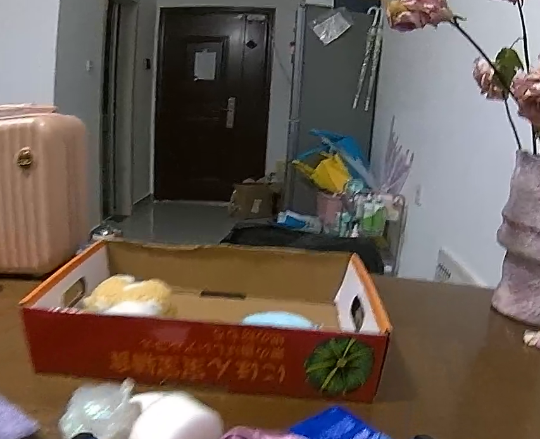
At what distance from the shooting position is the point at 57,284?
0.450m

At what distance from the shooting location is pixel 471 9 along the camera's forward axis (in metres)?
1.426

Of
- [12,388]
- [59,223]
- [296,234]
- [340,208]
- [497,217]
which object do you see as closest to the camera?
[12,388]

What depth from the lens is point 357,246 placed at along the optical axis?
4.438 feet

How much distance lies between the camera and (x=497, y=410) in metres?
0.384

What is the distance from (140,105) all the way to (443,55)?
334.7 centimetres

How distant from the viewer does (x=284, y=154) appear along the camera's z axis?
499.4 centimetres

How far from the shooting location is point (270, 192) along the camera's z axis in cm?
446.4

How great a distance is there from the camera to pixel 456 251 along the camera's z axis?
1.490 metres

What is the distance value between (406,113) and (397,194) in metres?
0.419

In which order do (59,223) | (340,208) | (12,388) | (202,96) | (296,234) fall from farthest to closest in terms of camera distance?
(202,96) → (340,208) → (296,234) → (59,223) → (12,388)

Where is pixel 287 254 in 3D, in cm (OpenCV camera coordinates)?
(2.2, 4.4, 59.2)

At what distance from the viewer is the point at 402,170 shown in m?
2.275

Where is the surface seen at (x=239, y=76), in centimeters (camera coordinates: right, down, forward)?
(-30.3, -151.6, 479.5)

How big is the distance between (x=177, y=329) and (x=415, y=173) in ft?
6.150

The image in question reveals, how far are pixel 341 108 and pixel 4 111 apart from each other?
8.790 ft

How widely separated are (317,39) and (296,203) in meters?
1.157

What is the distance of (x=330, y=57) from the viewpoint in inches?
119.17

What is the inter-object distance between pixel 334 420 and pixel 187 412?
0.374 ft

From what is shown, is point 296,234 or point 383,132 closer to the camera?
point 296,234

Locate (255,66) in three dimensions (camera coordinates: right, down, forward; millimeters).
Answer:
(-141, -1614, 4775)

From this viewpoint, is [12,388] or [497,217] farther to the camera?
[497,217]
